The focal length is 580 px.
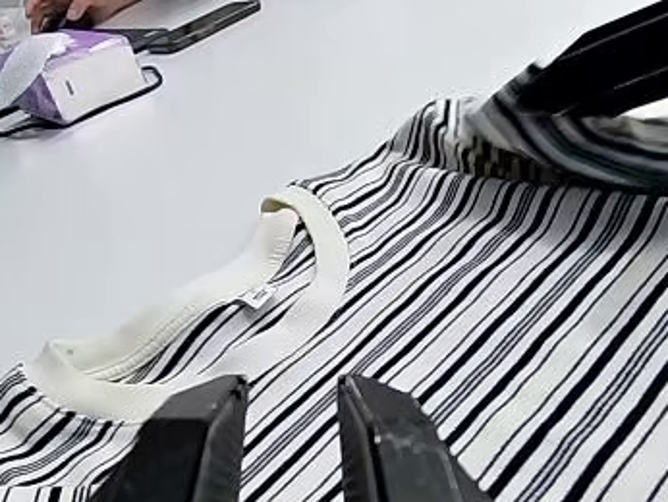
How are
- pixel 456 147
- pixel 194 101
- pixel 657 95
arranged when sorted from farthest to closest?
1. pixel 194 101
2. pixel 456 147
3. pixel 657 95

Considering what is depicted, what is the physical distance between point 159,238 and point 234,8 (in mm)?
572

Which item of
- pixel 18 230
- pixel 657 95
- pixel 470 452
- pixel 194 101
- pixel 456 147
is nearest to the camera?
pixel 470 452

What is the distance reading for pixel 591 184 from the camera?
0.251 m

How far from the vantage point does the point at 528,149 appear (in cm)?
26.0

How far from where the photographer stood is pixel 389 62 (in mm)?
499

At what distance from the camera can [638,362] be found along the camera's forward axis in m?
0.182

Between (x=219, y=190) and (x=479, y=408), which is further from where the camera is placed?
(x=219, y=190)

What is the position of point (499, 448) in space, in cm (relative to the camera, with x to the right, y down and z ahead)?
(4.8, 5.7, 16.4)

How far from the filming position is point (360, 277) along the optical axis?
10.02 inches

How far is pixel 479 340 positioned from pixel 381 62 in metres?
0.348

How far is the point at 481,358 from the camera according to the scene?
0.198 m

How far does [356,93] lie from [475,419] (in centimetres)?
33.1

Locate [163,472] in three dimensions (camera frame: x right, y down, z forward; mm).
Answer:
(-20, 25, 64)

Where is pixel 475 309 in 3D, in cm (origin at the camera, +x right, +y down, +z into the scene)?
(5.3, 2.2, 22.1)

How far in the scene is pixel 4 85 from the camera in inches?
23.70

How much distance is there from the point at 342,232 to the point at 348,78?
9.46 inches

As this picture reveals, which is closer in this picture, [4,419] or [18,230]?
[4,419]

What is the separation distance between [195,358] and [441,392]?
101 mm

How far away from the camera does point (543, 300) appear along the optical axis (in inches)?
8.52

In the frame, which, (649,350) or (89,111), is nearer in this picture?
(649,350)

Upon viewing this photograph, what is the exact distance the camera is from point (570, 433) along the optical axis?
16.4cm

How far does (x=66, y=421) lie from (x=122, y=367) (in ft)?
0.109
